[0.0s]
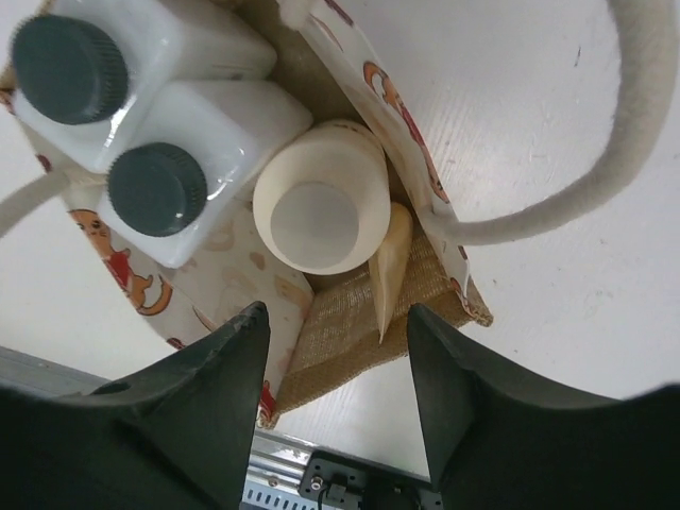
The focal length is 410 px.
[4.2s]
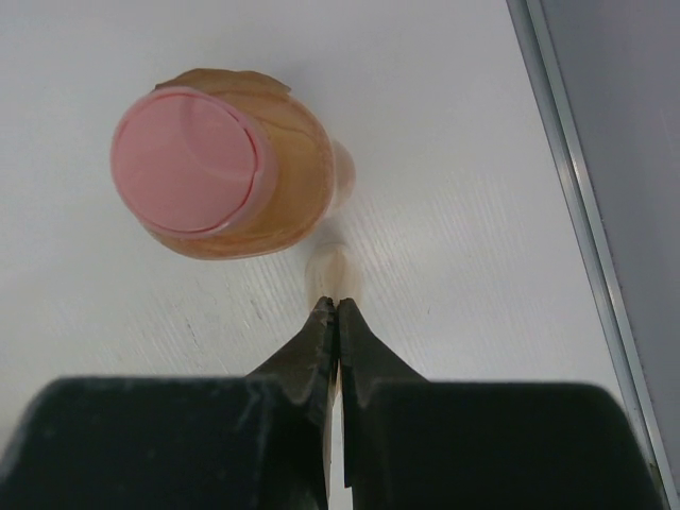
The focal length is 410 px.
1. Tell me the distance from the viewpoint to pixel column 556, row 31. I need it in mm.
Approximately 290 mm.
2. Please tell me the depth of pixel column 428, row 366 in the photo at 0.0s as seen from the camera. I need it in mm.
Approximately 110 mm.
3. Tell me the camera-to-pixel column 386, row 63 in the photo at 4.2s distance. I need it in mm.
Approximately 274 mm.
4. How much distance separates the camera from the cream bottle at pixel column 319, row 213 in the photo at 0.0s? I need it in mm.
Approximately 181 mm.
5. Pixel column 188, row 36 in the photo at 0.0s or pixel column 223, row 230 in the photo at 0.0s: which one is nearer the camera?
Pixel column 188, row 36 in the photo at 0.0s.
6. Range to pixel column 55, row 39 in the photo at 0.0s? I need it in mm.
Approximately 138 mm.
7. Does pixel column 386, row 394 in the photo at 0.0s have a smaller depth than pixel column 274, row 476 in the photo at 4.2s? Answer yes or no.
No.
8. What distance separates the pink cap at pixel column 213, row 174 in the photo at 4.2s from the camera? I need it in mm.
Approximately 84 mm.
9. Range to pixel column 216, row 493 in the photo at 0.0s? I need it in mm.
Approximately 86 mm.
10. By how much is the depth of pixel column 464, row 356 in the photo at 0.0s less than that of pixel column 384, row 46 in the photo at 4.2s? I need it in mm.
180 mm.
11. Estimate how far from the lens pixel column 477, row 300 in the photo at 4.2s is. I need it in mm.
Approximately 301 mm.
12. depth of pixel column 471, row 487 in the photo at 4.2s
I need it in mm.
Approximately 30 mm.
